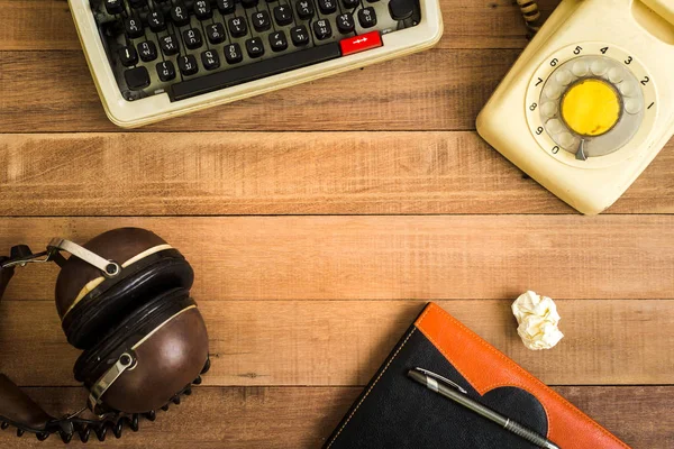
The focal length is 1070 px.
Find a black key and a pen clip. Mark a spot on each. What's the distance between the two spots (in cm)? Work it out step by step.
Black key: pixel (254, 71), depth ≈ 86.0 cm
Pen clip: pixel (442, 379), depth ≈ 89.0 cm
Offset across the image ≈ 29.7 cm
Depth offset = 89.0 − 86.0 = 3.0 cm
Total distance = √(offset across the image² + depth offset²) = √(29.7² + 3.0²) = 29.9 cm
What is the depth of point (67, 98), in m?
0.910
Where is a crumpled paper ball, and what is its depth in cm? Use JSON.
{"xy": [537, 321], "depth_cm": 88.8}
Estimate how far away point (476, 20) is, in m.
0.917
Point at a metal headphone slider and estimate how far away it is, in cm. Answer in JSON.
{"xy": [84, 256], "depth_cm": 78.4}
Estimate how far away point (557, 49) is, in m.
0.874
